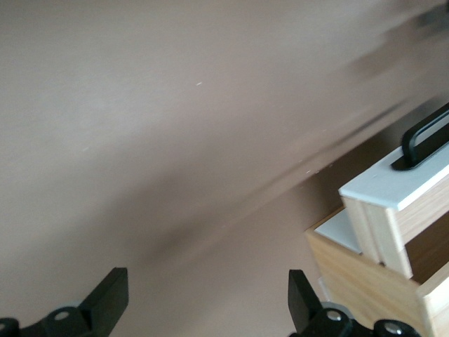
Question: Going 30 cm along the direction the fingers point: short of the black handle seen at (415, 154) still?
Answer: No.

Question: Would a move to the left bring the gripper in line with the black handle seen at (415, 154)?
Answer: No.

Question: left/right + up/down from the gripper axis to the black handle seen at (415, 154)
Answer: 22.9 cm to the right; 6.9 cm up.

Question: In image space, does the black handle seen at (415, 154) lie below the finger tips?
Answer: No.

